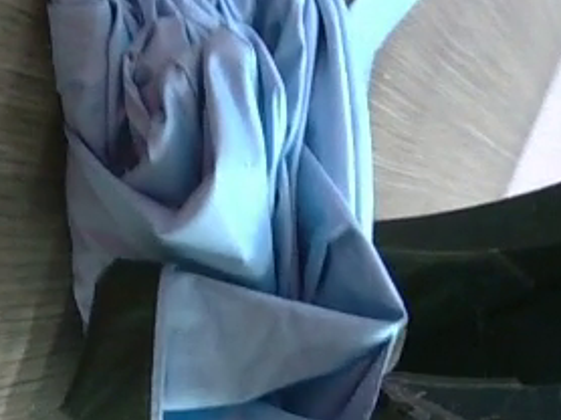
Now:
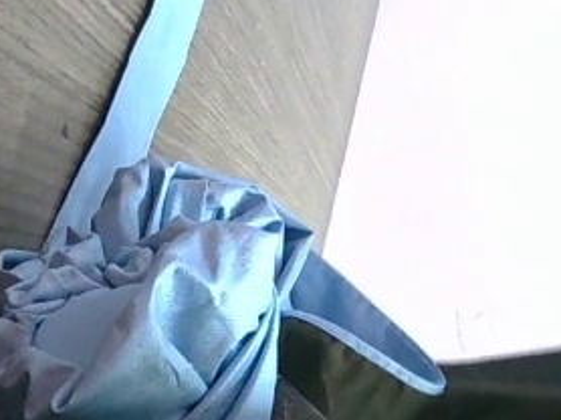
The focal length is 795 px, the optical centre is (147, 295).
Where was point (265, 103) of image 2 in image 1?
[391, 109]
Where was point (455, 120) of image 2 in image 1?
out of view
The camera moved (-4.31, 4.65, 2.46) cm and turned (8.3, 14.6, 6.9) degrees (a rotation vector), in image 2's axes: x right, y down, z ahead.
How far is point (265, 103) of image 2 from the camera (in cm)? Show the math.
Same point in image 1: (391, 109)
Lens distortion: small
With the camera's turn undone = (391, 109) rotated by (-8.3, -14.6, -6.9) degrees = (163, 218)
Parallax in y = 218 − 103 = 115 px
Pixels from centre = 218 − 295 = -77 px
Depth = (focal length × move down − pixels from centre × move ahead) / parallax = (795 × 4.65 − (-77) × 2.46) / 115 = (3696.75 − (-189.42)) / 115 = 3886.17 / 115 = 33.8 cm
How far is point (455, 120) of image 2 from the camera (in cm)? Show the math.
Same point in image 1: out of view, so can't triangulate
Depth by eye ≈ 72.9 cm
